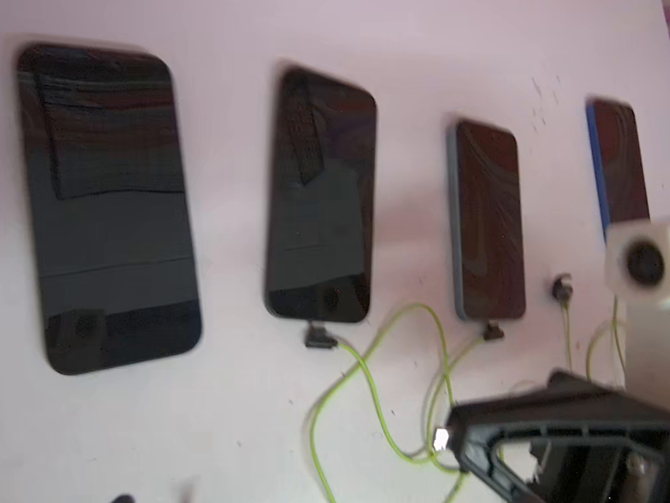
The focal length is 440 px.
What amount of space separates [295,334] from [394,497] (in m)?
0.119

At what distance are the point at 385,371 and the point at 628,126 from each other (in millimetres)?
391

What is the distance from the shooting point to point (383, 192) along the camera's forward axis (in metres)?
0.313

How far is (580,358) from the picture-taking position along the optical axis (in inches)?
15.59

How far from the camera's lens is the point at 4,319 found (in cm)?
18.9

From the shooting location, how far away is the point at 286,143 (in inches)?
10.63

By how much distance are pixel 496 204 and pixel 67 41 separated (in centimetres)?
30.4

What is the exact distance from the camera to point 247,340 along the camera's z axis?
0.245 m

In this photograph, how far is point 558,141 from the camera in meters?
0.429

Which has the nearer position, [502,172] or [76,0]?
[76,0]

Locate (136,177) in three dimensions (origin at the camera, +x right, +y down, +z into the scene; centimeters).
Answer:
(-10.1, -3.5, 22.2)

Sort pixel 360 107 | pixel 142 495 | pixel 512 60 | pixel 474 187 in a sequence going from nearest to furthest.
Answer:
1. pixel 142 495
2. pixel 360 107
3. pixel 474 187
4. pixel 512 60

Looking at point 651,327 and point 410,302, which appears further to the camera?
point 410,302

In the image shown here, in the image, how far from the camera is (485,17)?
40.2cm

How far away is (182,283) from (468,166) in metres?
0.233

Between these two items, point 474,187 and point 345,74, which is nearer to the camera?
point 345,74

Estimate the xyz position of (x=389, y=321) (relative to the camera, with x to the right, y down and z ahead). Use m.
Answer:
(0.036, 0.044, 0.297)

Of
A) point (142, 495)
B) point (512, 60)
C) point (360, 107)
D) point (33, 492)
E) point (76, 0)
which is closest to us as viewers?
point (33, 492)

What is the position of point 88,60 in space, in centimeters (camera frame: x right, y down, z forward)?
(-12.3, -8.8, 21.8)

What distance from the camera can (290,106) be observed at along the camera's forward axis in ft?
0.904

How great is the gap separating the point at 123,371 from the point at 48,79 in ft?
0.444

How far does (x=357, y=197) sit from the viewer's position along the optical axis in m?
0.292

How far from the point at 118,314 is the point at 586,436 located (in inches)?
8.18
